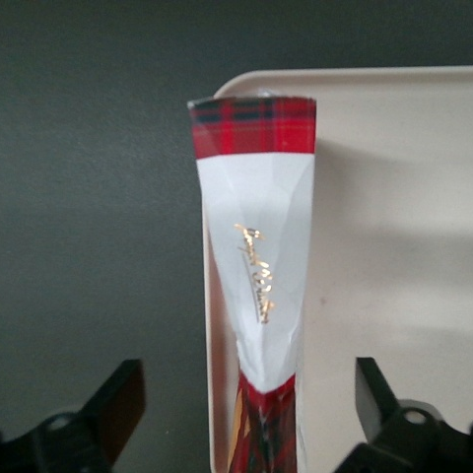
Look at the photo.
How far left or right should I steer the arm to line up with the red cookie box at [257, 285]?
Probably 0.7 cm right.

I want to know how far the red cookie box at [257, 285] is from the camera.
Roughly 11.7 cm from the viewpoint.

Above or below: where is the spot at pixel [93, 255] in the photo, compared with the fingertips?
In the photo, the spot at pixel [93, 255] is above the fingertips.

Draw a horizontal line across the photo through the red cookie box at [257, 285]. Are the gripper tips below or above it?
The gripper tips appear below the red cookie box at [257, 285] in the photo.

